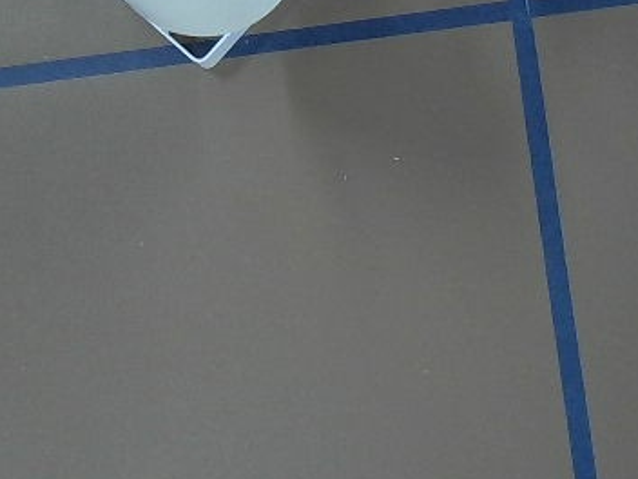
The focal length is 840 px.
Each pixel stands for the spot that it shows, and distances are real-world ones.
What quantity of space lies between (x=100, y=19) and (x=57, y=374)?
0.558 ft

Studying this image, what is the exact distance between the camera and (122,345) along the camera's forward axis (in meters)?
0.411

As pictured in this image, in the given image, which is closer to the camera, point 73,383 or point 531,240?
point 531,240

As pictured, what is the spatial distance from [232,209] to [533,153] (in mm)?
144

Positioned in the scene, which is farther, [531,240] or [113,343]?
[113,343]

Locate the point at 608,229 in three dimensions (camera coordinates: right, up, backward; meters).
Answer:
(0.133, 0.004, -0.380)

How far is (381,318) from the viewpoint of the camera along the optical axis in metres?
0.394

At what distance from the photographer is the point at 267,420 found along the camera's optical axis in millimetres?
401

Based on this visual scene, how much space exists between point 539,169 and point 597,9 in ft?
0.265

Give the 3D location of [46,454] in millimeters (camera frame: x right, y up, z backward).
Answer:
(-126, -99, -416)

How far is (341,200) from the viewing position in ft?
1.303

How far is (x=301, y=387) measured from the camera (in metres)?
0.399

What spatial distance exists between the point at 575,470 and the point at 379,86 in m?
0.198

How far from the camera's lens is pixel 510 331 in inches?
15.19

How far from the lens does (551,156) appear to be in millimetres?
383

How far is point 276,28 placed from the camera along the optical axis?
0.402 m

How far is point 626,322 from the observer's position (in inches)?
14.90

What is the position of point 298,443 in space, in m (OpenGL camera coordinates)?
(-0.009, -0.093, -0.399)

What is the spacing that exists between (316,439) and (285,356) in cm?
4.0

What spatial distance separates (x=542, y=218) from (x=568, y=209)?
0.013m
